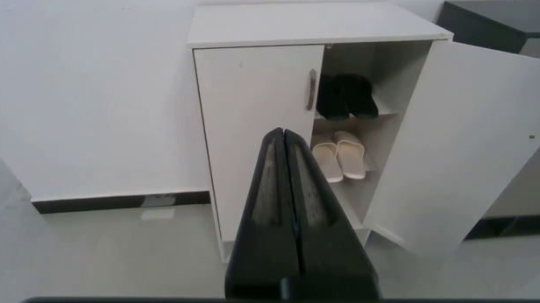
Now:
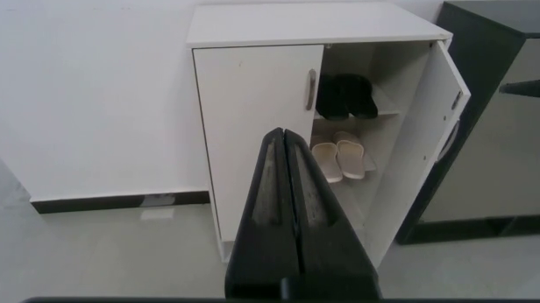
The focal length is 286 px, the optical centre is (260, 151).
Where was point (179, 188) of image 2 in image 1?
[179, 189]
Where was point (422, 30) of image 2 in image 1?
[423, 29]
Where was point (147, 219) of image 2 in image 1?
[148, 219]
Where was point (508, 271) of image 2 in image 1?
[508, 271]
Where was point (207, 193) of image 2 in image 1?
[207, 193]
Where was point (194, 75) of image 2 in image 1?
[194, 76]
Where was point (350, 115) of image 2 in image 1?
[350, 115]
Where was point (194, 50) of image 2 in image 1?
[194, 50]
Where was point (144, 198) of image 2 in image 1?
[144, 198]
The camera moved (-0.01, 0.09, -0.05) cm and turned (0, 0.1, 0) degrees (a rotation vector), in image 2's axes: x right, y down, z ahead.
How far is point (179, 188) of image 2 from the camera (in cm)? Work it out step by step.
Match in image 1: (179, 189)
Lens distortion: small
Without the rotation = (179, 189) rotated by (0, -0.1, 0) degrees = (178, 189)
Disparity in x = 178 - 179 = -1 px, too small to triangulate
Estimated depth ≈ 116.9 cm
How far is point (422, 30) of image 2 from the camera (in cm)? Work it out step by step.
Match in image 1: (423, 29)
Lens distortion: small
Without the rotation = (423, 29) rotated by (0, -0.1, 0) degrees = (422, 29)
Disparity in y = 29 - 30 = -1 px, too small to triangulate
Estimated depth ≈ 59.4 cm
